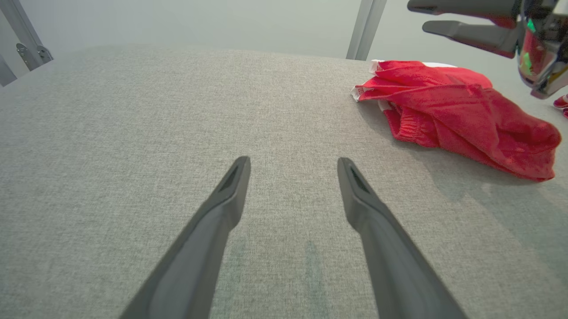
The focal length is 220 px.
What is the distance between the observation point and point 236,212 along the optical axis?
8.4cm

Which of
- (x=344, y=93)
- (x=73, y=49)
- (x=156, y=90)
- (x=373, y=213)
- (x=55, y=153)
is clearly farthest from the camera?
(x=73, y=49)

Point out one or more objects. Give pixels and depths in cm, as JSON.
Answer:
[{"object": "garment", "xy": [462, 114], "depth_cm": 18.8}]

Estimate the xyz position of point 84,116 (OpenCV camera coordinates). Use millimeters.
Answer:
(-201, -37, 211)

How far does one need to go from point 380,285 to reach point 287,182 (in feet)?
0.384

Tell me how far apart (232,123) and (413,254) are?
0.621ft

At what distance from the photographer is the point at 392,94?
213mm

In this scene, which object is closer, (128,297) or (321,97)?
(128,297)

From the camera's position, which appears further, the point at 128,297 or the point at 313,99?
the point at 313,99

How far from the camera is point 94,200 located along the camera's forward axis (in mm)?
151

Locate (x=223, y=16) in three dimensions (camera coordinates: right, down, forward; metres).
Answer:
(-0.171, -0.391, 0.611)

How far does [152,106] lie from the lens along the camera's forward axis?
227 millimetres

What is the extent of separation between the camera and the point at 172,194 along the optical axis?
160 millimetres

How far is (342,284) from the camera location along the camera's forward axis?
5.28 inches

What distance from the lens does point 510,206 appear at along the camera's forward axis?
0.595ft

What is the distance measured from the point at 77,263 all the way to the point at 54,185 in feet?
0.232

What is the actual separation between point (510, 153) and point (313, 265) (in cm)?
20.9

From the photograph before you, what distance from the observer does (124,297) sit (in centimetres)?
11.9
